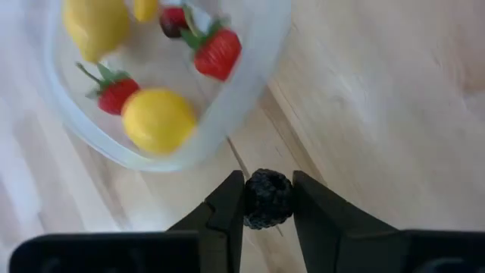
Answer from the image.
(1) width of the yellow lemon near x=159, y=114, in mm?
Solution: 45 mm
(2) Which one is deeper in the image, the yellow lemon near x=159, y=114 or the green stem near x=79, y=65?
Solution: The green stem
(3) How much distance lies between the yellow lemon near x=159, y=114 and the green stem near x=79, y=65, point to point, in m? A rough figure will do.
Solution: 0.11 m
